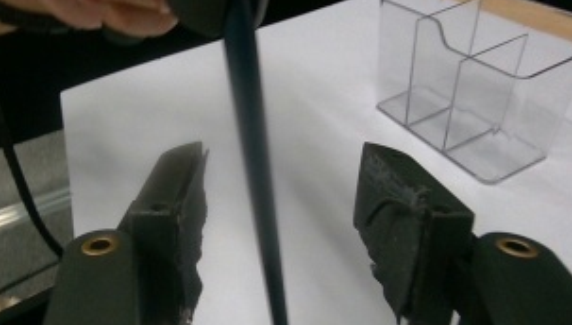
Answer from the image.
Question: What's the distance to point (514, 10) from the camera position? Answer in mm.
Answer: 302 mm

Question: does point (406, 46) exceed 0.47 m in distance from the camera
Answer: no

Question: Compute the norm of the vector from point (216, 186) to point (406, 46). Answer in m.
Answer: 0.181 m

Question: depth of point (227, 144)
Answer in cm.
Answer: 36.8 cm

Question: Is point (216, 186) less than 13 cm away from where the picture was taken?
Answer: no

